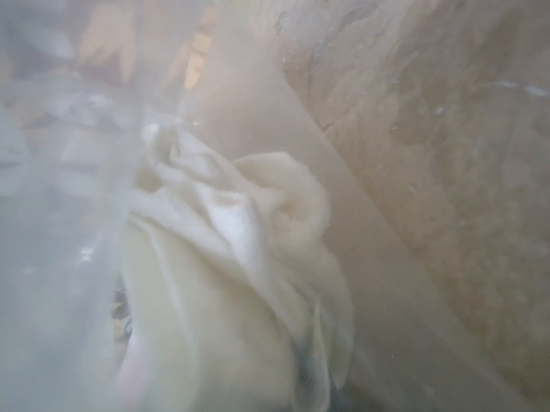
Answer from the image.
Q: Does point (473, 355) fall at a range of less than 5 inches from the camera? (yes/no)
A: yes
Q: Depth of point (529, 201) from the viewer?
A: about 2.5 inches
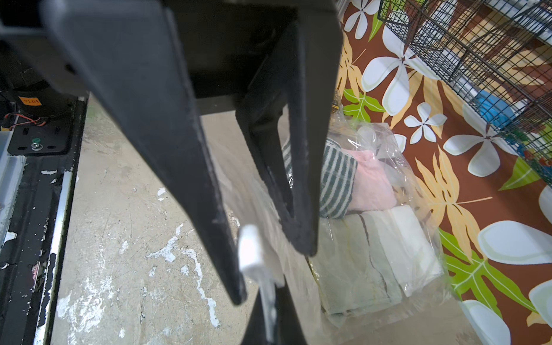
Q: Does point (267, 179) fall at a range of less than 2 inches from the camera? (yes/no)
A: no
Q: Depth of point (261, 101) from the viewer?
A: about 3.5 inches
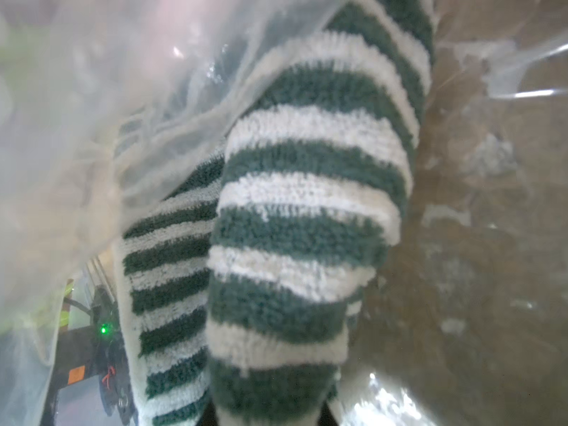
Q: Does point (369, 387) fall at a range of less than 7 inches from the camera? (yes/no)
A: yes
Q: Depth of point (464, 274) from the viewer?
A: about 3.7 inches
